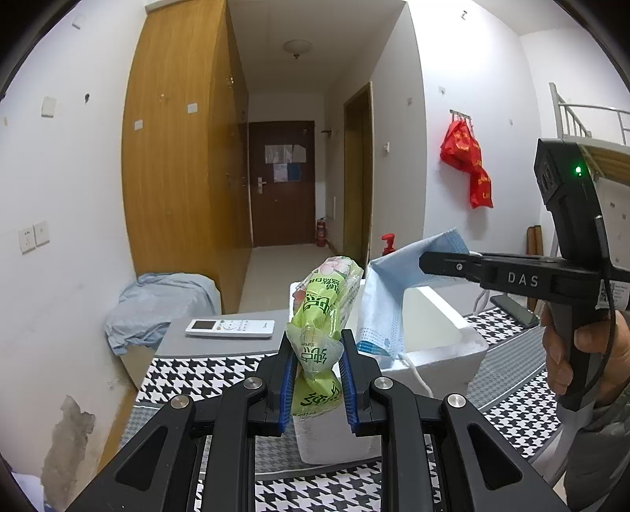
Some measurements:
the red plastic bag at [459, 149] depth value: 111.8 cm
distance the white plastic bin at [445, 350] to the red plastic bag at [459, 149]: 144.4 cm
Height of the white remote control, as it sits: 1.9 cm
